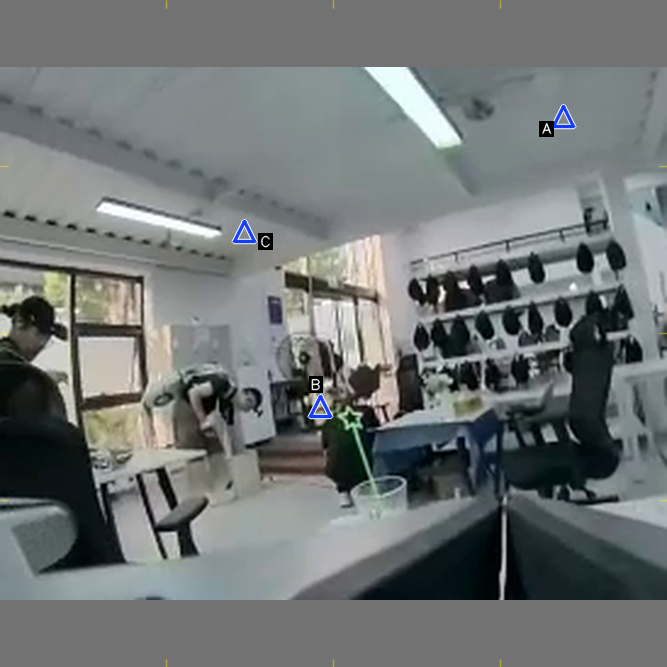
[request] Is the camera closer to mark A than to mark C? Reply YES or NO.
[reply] YES
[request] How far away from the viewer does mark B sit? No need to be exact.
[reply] Depth: 560 centimetres.
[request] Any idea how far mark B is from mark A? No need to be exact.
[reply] 479 centimetres or so.
